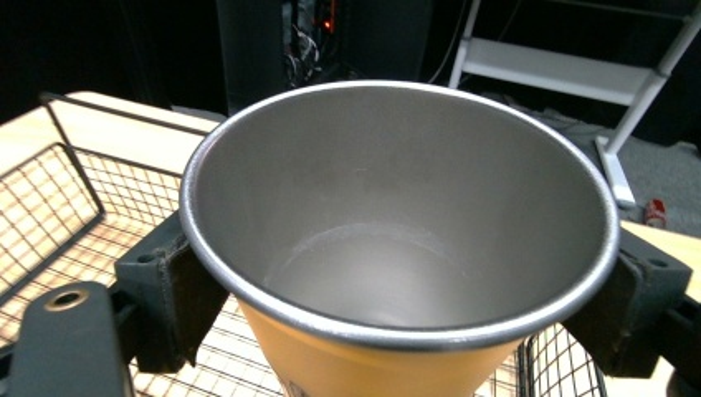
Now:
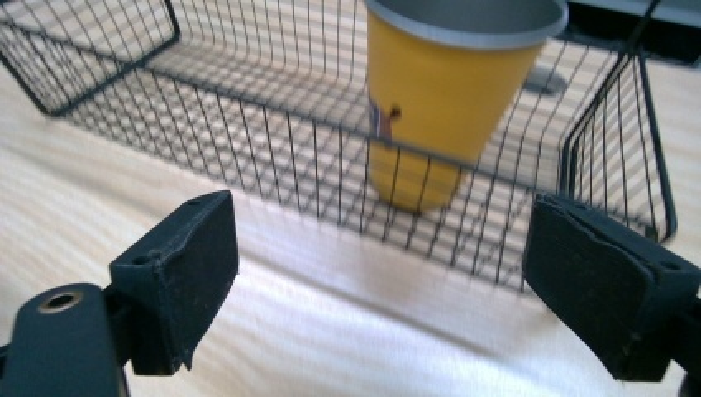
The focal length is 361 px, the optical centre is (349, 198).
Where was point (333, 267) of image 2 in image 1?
out of view
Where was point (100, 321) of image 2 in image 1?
on the gripper
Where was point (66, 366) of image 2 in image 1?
on the gripper
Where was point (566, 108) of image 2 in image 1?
hidden
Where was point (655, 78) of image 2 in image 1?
hidden
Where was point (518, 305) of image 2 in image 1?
out of view
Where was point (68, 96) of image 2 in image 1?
out of view
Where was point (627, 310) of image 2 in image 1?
on the gripper
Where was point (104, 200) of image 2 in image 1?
out of view
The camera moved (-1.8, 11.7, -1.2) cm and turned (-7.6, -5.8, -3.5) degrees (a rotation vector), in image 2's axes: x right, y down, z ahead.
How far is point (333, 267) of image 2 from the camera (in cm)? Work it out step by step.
Match in image 1: out of view, so can't triangulate
Depth ~ 19.7 cm
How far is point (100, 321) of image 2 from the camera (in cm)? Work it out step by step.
Match in image 1: it moves with the camera, so can't triangulate
Depth ~ 5.4 cm
